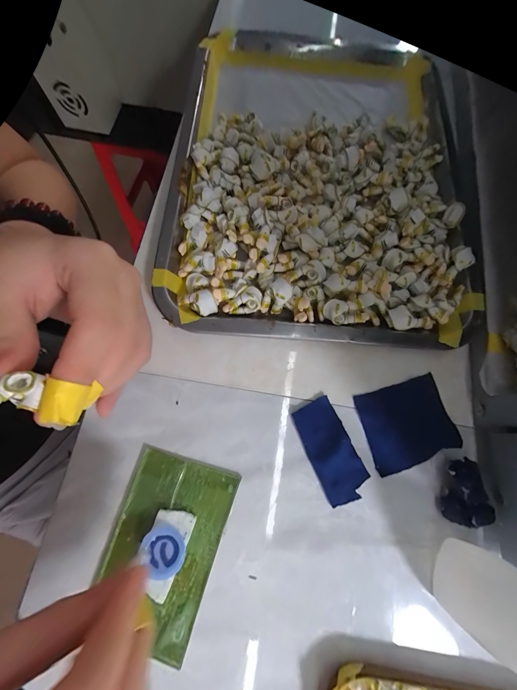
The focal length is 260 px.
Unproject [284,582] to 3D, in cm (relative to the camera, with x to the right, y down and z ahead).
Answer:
(1.7, 15.2, 16.9)

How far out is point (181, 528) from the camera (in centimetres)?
17.0

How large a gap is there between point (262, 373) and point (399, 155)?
0.25m

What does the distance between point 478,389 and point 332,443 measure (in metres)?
0.12

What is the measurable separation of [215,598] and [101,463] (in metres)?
0.12

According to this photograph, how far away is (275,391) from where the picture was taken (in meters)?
0.20

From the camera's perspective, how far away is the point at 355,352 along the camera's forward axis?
0.659ft

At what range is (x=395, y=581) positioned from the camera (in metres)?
0.17

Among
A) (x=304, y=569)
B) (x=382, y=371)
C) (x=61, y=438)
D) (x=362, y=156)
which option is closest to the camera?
(x=304, y=569)

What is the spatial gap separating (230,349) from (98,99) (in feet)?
1.79

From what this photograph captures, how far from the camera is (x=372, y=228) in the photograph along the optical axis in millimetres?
228

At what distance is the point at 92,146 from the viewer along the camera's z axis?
694 mm

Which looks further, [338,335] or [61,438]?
[61,438]

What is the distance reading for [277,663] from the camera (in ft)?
0.52

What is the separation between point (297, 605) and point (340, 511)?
0.06 m

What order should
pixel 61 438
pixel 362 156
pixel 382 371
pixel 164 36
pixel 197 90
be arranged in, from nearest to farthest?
pixel 382 371, pixel 362 156, pixel 197 90, pixel 61 438, pixel 164 36

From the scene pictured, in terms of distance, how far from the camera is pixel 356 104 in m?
0.28

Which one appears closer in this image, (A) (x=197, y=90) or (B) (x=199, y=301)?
(B) (x=199, y=301)

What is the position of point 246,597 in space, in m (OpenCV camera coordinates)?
(-0.008, 0.160, 0.168)

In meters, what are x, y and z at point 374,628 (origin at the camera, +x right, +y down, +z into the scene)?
(0.072, 0.177, 0.165)

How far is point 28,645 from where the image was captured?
3.80 inches

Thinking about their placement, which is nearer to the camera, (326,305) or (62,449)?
(326,305)

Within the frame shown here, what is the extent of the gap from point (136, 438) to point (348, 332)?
0.570 ft
